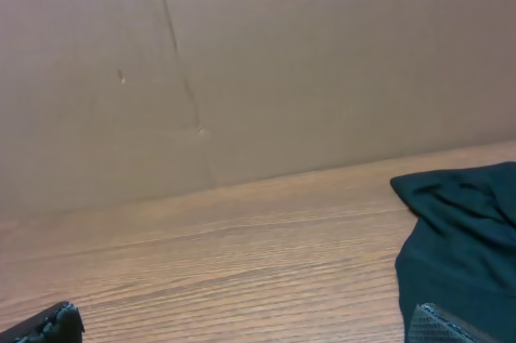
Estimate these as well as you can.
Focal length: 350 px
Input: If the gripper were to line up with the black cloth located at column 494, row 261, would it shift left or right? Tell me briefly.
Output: Right.
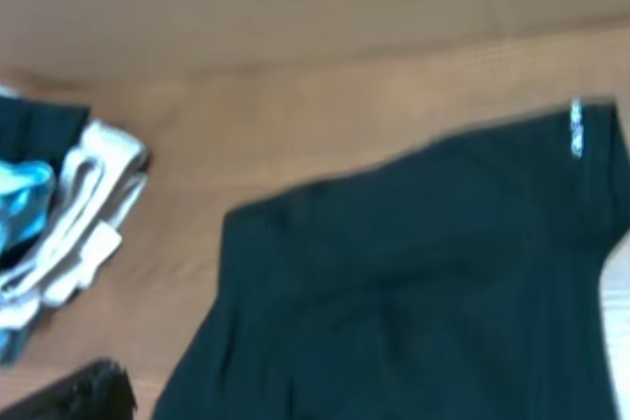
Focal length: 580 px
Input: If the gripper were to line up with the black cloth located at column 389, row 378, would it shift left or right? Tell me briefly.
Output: Left.
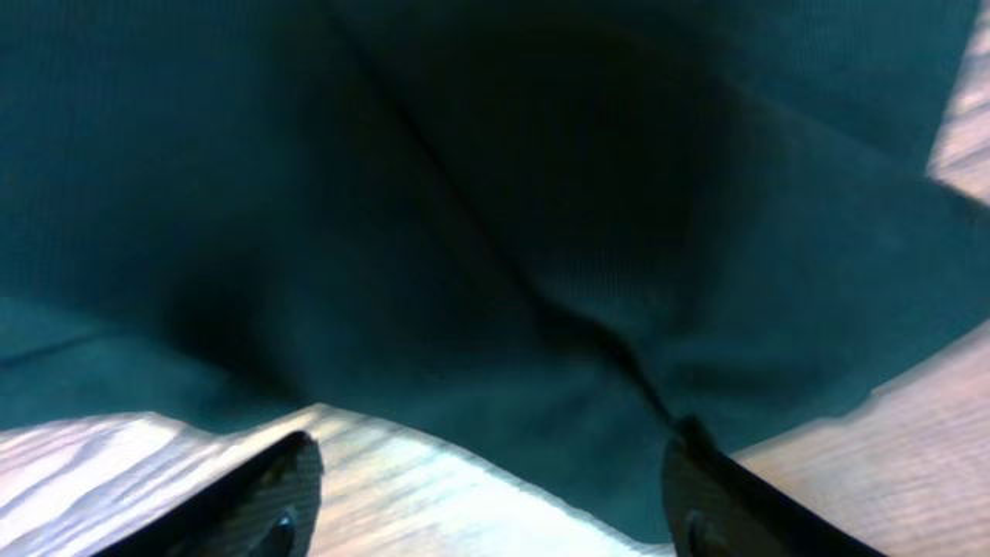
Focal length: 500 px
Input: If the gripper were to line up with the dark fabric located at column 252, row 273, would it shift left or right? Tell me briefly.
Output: Left.
